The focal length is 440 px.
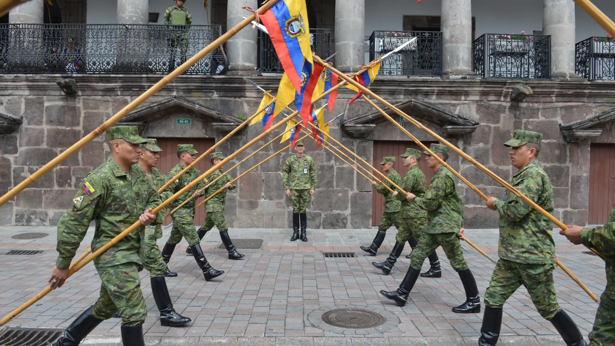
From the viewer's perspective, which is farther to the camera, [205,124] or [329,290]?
[205,124]

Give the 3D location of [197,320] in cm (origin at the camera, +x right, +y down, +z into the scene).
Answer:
(-126, 168, 507)

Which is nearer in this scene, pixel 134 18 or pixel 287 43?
pixel 287 43

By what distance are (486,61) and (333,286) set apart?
954 cm

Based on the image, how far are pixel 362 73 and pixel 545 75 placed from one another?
9.25 metres

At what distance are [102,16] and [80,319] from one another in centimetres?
1280

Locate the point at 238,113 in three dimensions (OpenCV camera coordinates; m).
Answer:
(-1.87, -1.61, 12.02)

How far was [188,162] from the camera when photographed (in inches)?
274

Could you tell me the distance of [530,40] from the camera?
12984 mm

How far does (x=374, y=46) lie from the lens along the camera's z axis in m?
13.0

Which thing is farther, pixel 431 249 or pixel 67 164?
pixel 67 164

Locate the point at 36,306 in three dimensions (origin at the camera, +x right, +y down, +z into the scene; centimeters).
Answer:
(-335, 165, 550)

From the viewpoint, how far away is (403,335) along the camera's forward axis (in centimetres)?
463

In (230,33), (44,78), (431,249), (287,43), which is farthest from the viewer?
(44,78)

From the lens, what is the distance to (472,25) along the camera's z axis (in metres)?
14.3

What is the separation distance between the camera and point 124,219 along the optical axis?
3719 mm

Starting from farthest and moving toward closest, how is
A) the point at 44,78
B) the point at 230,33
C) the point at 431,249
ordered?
the point at 44,78 → the point at 431,249 → the point at 230,33

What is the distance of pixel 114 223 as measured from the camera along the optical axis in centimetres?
367

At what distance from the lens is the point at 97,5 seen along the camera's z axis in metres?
14.0

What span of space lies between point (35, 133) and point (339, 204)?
8429 millimetres

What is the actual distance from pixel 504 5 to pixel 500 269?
42.0 ft

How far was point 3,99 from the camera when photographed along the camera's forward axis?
12062mm

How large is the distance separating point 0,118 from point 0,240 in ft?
11.0
